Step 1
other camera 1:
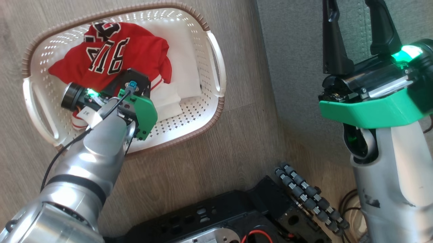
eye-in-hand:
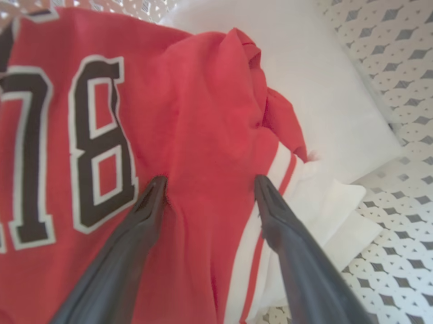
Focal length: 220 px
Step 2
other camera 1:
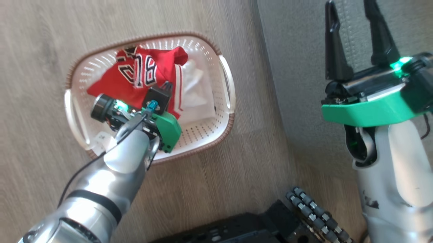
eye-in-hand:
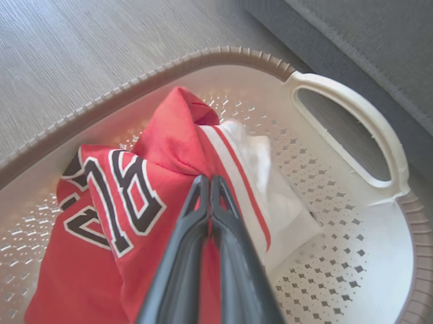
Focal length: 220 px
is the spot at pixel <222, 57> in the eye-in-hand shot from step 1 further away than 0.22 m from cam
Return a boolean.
false

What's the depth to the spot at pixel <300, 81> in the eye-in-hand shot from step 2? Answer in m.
~0.160 m

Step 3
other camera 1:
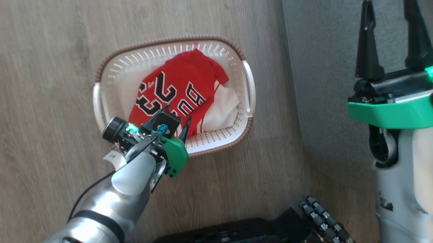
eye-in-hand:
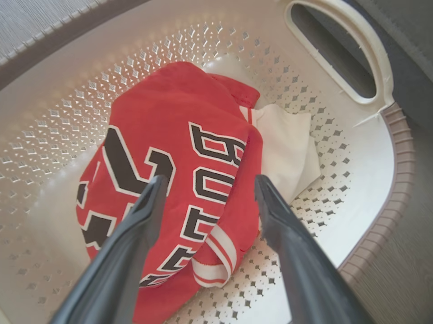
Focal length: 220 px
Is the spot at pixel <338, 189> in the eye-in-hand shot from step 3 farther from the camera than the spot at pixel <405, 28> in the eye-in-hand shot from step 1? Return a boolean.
true

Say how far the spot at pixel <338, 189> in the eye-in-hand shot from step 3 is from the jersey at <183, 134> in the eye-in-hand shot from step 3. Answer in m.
~0.147 m

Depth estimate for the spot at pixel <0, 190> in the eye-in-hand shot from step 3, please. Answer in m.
~0.162 m

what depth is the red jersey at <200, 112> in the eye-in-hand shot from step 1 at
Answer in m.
~0.096 m

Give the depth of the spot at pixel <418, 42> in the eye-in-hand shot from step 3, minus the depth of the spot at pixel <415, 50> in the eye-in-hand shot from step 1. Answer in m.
0.098 m

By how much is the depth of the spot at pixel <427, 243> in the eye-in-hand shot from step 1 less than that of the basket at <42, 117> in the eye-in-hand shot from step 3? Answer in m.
0.045 m

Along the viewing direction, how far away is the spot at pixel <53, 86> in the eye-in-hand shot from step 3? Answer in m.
~0.156 m

